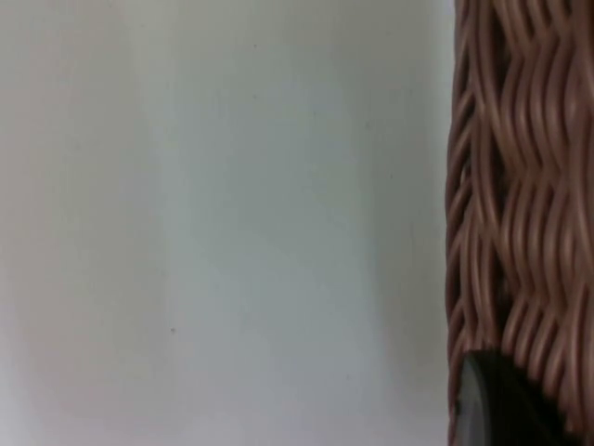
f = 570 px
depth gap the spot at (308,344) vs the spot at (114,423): 3.8 cm.
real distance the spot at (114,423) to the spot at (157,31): 17.2 cm.
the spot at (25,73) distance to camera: 23.0 cm.
